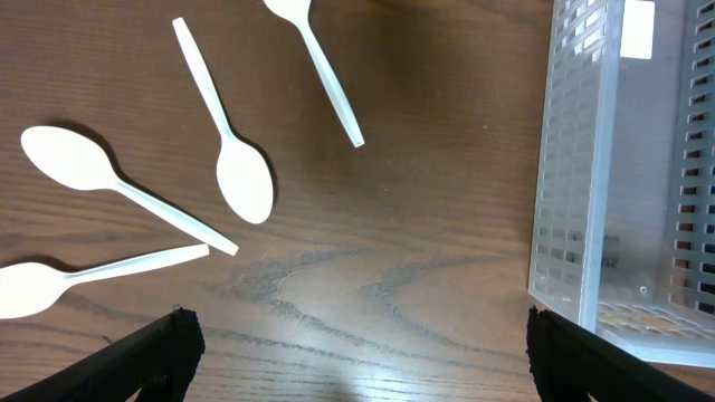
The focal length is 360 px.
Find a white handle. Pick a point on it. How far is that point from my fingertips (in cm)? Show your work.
Where the fingertips would meet: at (358, 330), depth ≈ 9.5 cm
White handle: at (168, 212), depth ≈ 27.4 cm
Ahead = object depth − fingertip depth = 27.4 − 9.5 = 17.9 cm
Right of the fingertips ≈ -14.6 cm
Down from the fingertips ≈ -2.6 cm
Total distance = √(ahead² + right² + down²) = √(17.9² + (-14.6)² + (-2.6)²) = 23.2 cm
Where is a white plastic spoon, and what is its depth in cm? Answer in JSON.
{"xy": [34, 284], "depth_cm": 26.9}
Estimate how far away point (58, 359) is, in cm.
27.3
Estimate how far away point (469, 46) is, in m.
0.28
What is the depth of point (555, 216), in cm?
24.6
